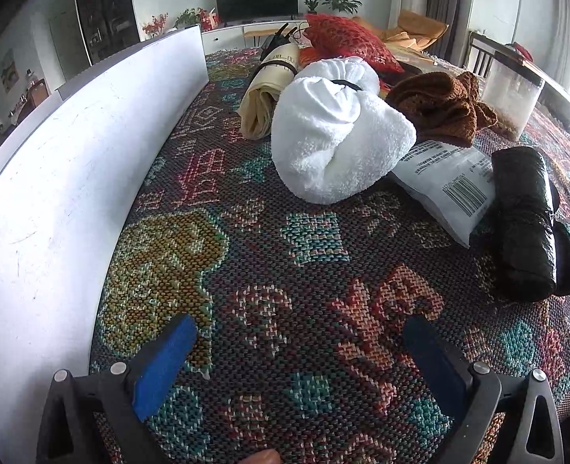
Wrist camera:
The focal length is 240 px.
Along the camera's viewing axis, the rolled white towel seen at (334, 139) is 107 millimetres out.
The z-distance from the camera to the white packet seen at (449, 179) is 132 millimetres.
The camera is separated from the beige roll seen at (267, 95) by 160 millimetres.
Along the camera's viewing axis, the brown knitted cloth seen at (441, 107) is 150 millimetres out.
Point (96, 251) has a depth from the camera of 119 millimetres.
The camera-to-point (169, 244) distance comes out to 139 millimetres.
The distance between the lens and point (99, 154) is 118 millimetres.
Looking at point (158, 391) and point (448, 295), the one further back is point (448, 295).
